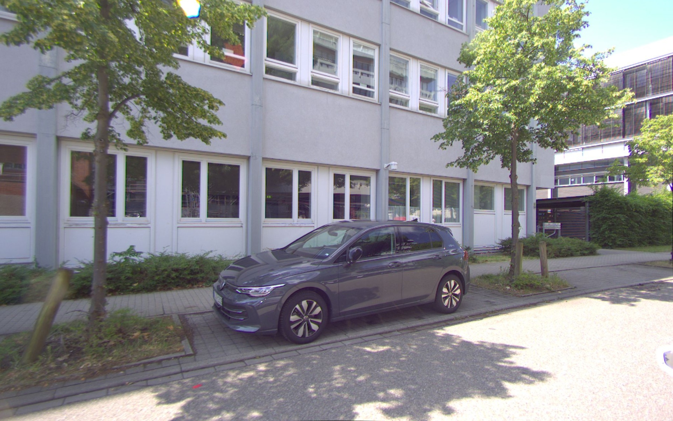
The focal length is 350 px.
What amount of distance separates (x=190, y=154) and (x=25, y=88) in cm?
490

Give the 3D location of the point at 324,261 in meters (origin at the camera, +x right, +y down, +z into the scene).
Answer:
(-0.19, 0.60, 4.46)

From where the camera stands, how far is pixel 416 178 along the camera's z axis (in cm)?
1366

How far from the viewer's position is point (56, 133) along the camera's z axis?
24.8ft

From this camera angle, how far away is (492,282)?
7646mm

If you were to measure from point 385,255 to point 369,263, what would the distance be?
1.38 feet

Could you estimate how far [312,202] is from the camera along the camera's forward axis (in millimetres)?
11057

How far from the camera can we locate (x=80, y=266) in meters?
7.96

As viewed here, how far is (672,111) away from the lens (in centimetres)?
1171

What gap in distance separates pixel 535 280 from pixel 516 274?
39 cm

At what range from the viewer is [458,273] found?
5.78 metres

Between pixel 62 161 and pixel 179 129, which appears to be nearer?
pixel 179 129

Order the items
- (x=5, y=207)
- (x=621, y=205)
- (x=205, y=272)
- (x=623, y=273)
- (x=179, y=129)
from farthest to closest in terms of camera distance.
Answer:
(x=621, y=205), (x=5, y=207), (x=623, y=273), (x=205, y=272), (x=179, y=129)

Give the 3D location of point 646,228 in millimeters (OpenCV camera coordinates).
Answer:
(17856, 872, 20031)

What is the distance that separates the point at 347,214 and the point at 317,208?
3.96ft

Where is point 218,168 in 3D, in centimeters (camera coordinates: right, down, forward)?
(-569, -204, 1631)

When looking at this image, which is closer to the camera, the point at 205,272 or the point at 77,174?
the point at 205,272

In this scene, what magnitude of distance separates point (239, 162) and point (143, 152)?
2.38 metres

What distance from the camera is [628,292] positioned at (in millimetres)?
7251

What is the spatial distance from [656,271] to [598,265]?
1.36 metres

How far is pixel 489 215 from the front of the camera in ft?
51.5

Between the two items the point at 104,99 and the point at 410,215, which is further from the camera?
the point at 410,215

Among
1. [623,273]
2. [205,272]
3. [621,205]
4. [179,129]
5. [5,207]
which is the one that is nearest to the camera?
[179,129]
